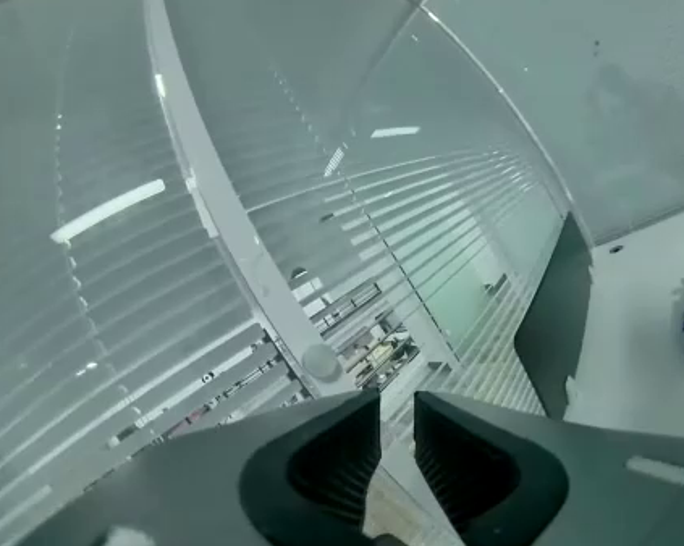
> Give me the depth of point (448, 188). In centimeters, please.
42.2 cm.
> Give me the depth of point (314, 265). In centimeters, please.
27.6 cm.
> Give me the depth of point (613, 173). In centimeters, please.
56.5 cm.
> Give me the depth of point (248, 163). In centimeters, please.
28.2 cm.
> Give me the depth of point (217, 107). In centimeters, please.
28.8 cm.
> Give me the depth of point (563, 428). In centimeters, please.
4.6 cm.
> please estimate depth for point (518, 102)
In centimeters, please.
76.6 cm.
